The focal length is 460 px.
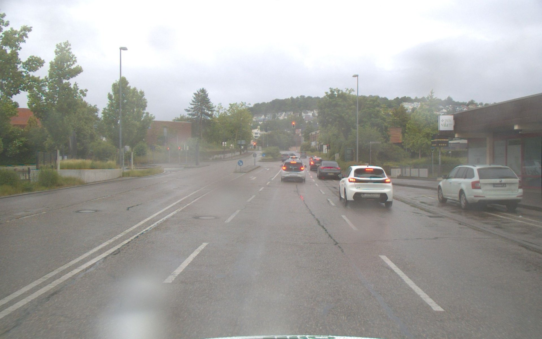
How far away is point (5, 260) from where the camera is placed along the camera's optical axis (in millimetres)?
6883

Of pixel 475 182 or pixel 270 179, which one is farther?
pixel 270 179

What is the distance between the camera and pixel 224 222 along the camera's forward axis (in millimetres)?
11554

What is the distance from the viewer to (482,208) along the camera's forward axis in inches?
586

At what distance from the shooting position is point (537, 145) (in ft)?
74.4

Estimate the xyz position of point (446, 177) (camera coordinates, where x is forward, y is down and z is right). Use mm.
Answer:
(17627, 394, 6615)

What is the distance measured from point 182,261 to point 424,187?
69.6 feet

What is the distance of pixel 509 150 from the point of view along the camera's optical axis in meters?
24.8

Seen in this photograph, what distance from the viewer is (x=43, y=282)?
18.7 ft

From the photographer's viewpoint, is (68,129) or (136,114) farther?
(136,114)

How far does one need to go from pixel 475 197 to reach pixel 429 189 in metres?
8.85

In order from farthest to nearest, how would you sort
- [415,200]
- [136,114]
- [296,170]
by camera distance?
[136,114] > [296,170] > [415,200]

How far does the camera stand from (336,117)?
5928 cm

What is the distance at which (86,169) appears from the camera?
2662cm

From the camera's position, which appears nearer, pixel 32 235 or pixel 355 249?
pixel 355 249

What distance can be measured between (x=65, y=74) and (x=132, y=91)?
66.4ft

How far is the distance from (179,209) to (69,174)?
1502 cm

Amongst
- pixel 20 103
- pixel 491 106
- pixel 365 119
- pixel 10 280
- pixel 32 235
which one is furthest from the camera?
pixel 365 119

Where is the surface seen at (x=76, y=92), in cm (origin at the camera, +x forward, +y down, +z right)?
(2536, -394, -1104)

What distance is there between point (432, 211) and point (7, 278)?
12281mm

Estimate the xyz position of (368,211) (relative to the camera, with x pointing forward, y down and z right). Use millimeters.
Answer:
(14280, 1333, 2917)

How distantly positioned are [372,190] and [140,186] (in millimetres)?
13195

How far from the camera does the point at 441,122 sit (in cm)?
2567
